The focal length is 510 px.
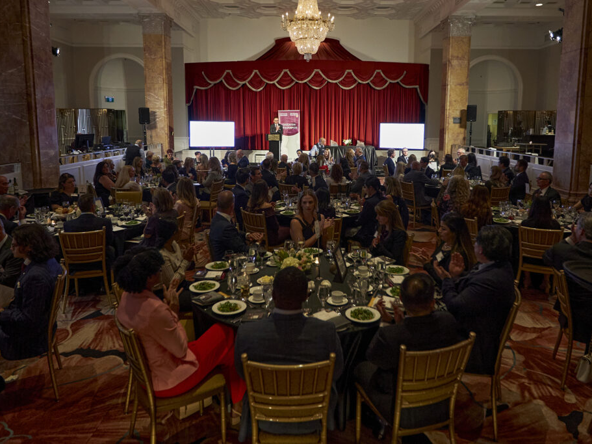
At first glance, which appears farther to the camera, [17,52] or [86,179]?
[86,179]

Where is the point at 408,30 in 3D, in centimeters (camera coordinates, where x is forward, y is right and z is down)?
(1814, 397, -677)

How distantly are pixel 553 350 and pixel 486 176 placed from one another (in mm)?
9504

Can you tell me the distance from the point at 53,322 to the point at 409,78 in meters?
16.3

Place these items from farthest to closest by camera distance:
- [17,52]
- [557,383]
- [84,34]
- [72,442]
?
[84,34] → [17,52] → [557,383] → [72,442]

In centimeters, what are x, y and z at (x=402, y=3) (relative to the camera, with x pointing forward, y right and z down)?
(1565, 324, -665)

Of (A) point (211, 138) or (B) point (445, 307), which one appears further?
(A) point (211, 138)

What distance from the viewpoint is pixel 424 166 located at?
1194 centimetres

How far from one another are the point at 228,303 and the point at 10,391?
1884mm

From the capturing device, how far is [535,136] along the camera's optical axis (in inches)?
613

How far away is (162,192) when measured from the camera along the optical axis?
17.9 ft

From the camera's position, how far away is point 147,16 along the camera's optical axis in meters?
13.9

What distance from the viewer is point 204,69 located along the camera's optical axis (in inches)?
699

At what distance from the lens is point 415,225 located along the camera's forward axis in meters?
9.32

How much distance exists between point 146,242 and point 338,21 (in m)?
15.5

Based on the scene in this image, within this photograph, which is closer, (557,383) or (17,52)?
(557,383)

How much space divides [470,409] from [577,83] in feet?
22.1

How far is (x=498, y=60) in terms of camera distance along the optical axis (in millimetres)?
17920

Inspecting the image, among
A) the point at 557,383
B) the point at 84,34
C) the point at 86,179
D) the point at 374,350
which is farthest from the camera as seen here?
the point at 84,34

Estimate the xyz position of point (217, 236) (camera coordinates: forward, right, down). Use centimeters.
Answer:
(480, -73, 13)

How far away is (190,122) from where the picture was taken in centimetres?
1807

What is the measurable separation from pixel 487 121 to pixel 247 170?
13.4 meters

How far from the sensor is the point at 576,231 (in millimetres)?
4125
